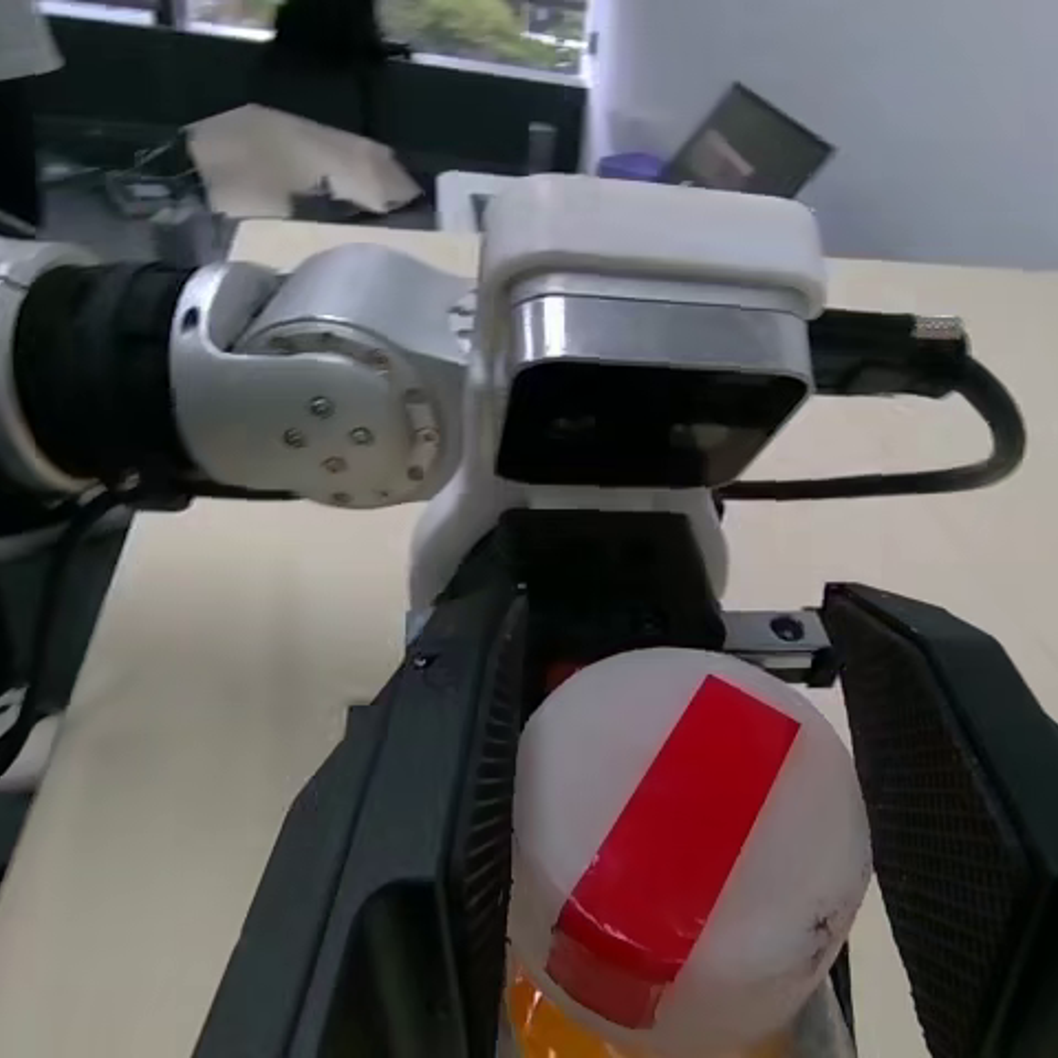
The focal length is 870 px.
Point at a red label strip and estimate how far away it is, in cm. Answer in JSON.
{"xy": [635, 913], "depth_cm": 7.9}
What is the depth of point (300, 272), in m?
0.214
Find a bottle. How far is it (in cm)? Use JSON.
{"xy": [691, 860], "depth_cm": 8.2}
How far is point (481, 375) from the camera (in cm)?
13.1
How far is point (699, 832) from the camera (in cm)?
8.4
